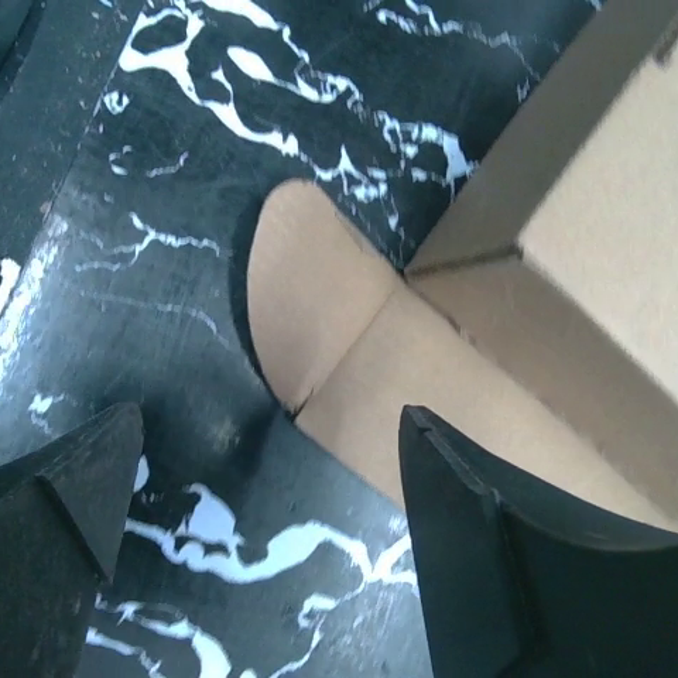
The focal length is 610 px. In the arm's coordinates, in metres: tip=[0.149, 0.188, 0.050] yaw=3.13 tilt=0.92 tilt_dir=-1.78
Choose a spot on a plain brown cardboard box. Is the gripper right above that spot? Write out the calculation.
Plain brown cardboard box: at (656, 260)
Spot straight below the gripper: (237, 405)
Offset right in the image ≈ 0.090 m
Offset up in the image ≈ 0.037 m
Image right, in the arm's axes = (cos(yaw), sin(yaw)) = (cos(3.13), sin(3.13)) = (-1.000, 0.012)
Image up, in the arm's axes = (-sin(yaw), cos(yaw)) = (-0.012, -1.000)
Move = offset right × image right + offset up × image up = 0.090 × (-1.000, 0.012) + 0.037 × (-0.012, -1.000) = (-0.090, -0.036) m
Target = tip + move = (0.149, 0.188) + (-0.090, -0.036) = (0.059, 0.152) m
Length of the move = √((-0.090)² + (-0.036)²) = 0.097 m
Lined up (within 0.02 m)? 0.097 ≥ 0.02, so no
